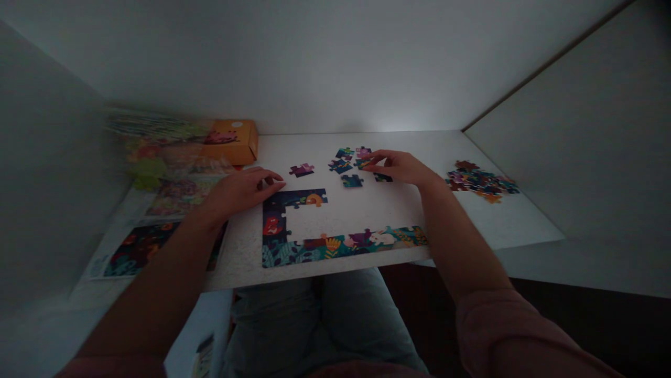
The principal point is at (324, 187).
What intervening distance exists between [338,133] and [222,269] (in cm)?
48.4

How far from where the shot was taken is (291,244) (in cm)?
29.6

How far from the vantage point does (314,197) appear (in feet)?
1.155

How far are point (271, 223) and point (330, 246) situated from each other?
0.409ft

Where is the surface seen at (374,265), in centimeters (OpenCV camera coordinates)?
(8.9, 18.6, 29.0)

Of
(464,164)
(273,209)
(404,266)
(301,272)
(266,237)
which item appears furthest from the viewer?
(404,266)

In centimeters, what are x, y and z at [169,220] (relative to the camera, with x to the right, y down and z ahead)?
(-25.9, 7.3, 26.9)

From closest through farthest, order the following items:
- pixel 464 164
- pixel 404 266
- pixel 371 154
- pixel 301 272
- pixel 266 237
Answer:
pixel 301 272, pixel 266 237, pixel 371 154, pixel 464 164, pixel 404 266

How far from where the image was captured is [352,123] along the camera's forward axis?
0.471 metres

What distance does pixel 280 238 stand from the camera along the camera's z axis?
0.301 metres

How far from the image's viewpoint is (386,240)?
0.311 m

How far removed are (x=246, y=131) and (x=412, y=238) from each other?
464 millimetres

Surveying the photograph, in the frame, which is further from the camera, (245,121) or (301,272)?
(245,121)

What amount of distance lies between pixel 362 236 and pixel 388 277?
0.771 meters

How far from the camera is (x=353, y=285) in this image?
1.302ft

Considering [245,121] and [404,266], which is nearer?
[245,121]

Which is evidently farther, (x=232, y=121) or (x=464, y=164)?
(x=464, y=164)

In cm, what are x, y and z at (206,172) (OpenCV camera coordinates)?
(-24.1, -3.9, 32.9)

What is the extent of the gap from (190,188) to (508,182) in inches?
29.75

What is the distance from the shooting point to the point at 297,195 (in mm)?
351

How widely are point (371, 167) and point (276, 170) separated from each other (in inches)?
8.68

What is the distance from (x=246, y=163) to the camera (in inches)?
14.65

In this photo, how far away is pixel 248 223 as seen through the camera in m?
0.312
